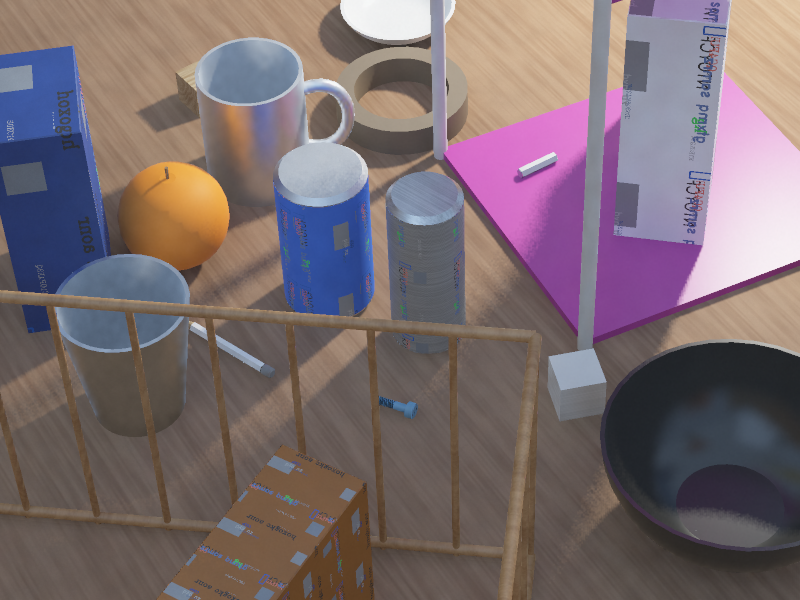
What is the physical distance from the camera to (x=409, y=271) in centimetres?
135.6

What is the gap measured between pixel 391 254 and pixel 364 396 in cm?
10.5

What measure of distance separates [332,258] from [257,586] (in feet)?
1.150

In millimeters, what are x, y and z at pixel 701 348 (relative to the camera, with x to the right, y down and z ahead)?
(200, 32, 1321)

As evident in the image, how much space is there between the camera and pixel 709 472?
4.358 ft

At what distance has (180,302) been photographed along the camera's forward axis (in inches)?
53.00

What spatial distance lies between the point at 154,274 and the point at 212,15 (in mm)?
413

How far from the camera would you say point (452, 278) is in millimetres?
1367

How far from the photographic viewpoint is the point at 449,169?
5.098 ft

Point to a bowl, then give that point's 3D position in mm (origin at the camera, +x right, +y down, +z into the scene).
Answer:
(392,19), at (-6, -237, 1683)

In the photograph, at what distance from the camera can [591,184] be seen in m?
1.298

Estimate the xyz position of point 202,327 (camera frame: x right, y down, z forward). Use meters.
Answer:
(-0.142, 0.020, 1.432)

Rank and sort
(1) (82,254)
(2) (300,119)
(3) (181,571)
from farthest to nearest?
(2) (300,119) → (1) (82,254) → (3) (181,571)

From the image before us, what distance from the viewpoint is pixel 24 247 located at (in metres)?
1.383

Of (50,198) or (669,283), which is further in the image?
(669,283)

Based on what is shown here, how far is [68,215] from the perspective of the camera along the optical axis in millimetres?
1369

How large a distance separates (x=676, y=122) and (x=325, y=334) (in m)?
0.292
